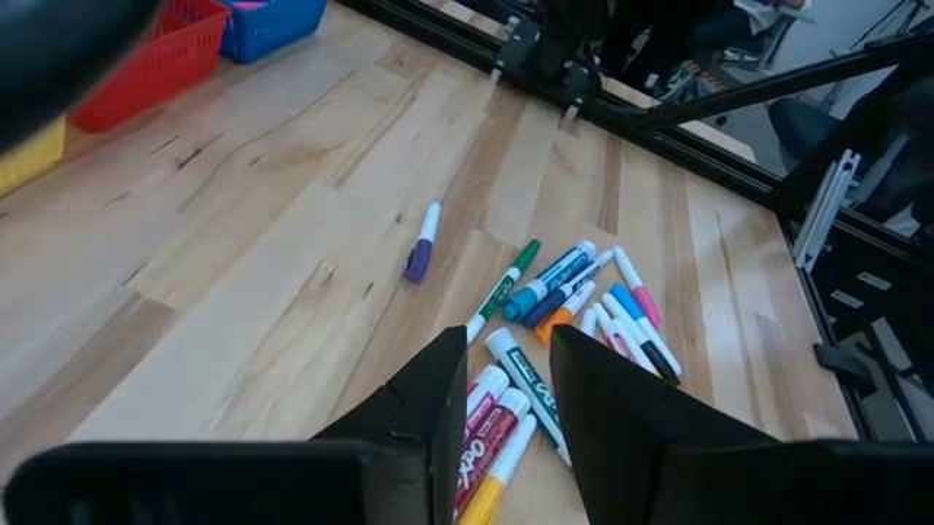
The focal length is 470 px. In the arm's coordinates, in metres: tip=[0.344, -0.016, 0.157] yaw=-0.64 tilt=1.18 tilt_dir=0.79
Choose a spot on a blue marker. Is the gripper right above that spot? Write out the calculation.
Blue marker: at (572, 261)
Going straight down, the gripper lands: below the picture
Gap right in the picture: about 0.123 m
Gap up in the picture: about 0.216 m
Picture right, in the arm's axes = (cos(yaw), sin(yaw)) = (cos(-0.64), sin(-0.64)) = (0.802, -0.597)
Picture up, in the arm's axes = (-sin(yaw), cos(yaw)) = (0.597, 0.802)
Move = gap right * picture right + gap up * picture up = 0.123 * (0.802, -0.597) + 0.216 * (0.597, 0.802) = (0.228, 0.100) m
New position = tip + move = (0.344, -0.016) + (0.228, 0.100) = (0.572, 0.084) m
Distance to move = sqrt(0.228^2 + 0.100^2) = 0.249 m
Lined up (within 0.02 m)? 0.249 >= 0.02, so no
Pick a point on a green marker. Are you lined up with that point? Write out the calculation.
Green marker: at (511, 277)
Going straight down, the gripper lands: below the picture
Gap right in the picture: about 0.070 m
Gap up in the picture: about 0.189 m
Picture right, in the arm's axes = (cos(yaw), sin(yaw)) = (cos(-0.64), sin(-0.64)) = (0.802, -0.597)
Picture up, in the arm's axes = (-sin(yaw), cos(yaw)) = (0.597, 0.802)
Move = gap right * picture right + gap up * picture up = 0.070 * (0.802, -0.597) + 0.189 * (0.597, 0.802) = (0.169, 0.110) m
New position = tip + move = (0.344, -0.016) + (0.169, 0.110) = (0.513, 0.094) m
Distance to move = sqrt(0.169^2 + 0.110^2) = 0.202 m
Lined up (within 0.02 m)? 0.202 >= 0.02, so no
